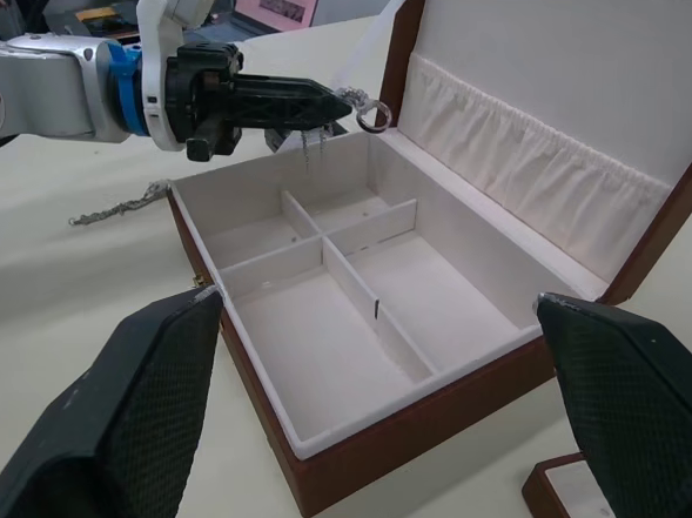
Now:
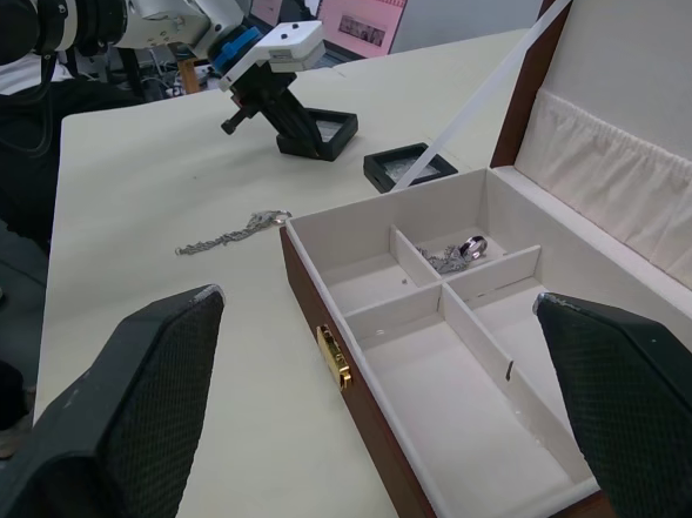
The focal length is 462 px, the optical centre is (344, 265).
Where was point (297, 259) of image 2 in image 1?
[182, 219]
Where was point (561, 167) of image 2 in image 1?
[432, 126]
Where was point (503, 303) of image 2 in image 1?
[383, 254]
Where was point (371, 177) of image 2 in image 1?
[270, 144]
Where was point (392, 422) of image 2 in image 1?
[250, 353]
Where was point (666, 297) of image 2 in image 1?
[509, 235]
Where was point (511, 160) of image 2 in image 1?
[393, 121]
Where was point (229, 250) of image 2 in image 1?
[126, 219]
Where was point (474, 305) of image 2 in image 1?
[355, 257]
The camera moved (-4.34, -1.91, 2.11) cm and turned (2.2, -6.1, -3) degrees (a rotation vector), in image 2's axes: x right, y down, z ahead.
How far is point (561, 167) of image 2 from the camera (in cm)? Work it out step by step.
Same point in image 1: (432, 126)
Lens distortion: small
With the camera's turn undone = (432, 126) rotated by (-2.2, 6.1, 3) degrees = (490, 148)
Shift in x = 490 - 561 = -71 px
Pixels from centre = 490 - 344 = 146 px
Depth = (focal length · move right - pixels from centre · move ahead) / shift = (462 · (-4.34) - 146 · 2.11) / (-71) = (-2005.08 - 308.06) / (-71) = -2313.14 / (-71) = 32.6 cm
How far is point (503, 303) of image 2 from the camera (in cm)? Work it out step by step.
Same point in image 1: (383, 254)
Lens distortion: small
With the camera's turn undone = (383, 254) rotated by (-2.2, 6.1, 3) degrees = (433, 275)
Shift in x = 433 - 503 = -70 px
Pixels from centre = 433 - 344 = 89 px
Depth = (focal length · move right - pixels from centre · move ahead) / shift = (462 · (-4.34) - 89 · 2.11) / (-70) = (-2005.08 - 187.79) / (-70) = -2192.87 / (-70) = 31.3 cm
